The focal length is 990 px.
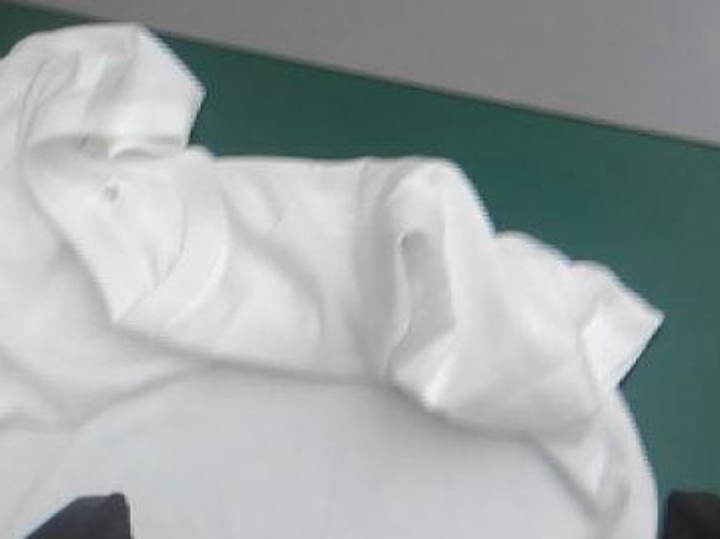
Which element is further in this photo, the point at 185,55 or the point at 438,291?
the point at 185,55

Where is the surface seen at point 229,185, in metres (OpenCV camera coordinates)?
(-0.069, -0.045, 0.530)

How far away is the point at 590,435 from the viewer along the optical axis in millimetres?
441

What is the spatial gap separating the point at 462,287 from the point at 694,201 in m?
0.14

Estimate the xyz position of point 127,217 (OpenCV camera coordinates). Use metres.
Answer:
(-0.115, -0.026, 0.493)

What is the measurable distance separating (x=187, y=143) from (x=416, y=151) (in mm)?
134

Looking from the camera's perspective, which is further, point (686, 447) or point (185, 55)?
point (185, 55)

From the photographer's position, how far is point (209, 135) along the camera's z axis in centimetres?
58.5

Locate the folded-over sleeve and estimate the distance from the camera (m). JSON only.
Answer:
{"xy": [512, 321], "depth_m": 0.443}

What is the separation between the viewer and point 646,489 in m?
0.43

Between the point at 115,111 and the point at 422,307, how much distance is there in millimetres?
192

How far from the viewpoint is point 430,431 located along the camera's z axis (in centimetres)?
46.0

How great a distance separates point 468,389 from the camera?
0.44 m

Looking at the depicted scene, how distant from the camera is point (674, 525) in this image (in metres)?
0.11

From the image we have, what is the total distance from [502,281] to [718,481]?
128 millimetres

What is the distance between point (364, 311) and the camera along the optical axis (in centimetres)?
48.4

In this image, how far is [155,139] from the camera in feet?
1.76
